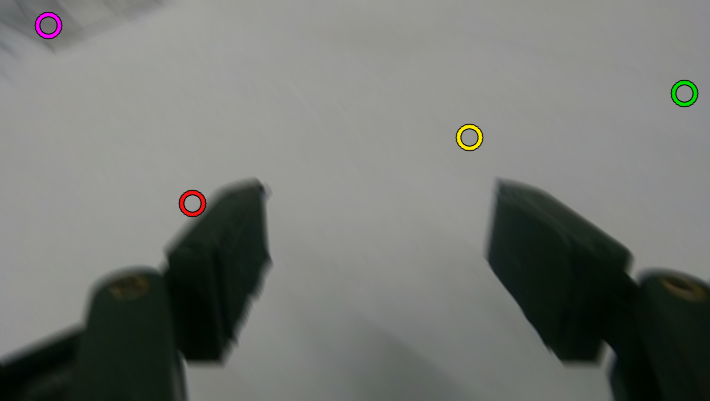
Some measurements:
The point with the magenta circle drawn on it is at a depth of 321mm.
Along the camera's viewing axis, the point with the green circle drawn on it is 213mm out.
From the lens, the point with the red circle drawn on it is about 184mm away.
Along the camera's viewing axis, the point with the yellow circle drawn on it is 201mm out.
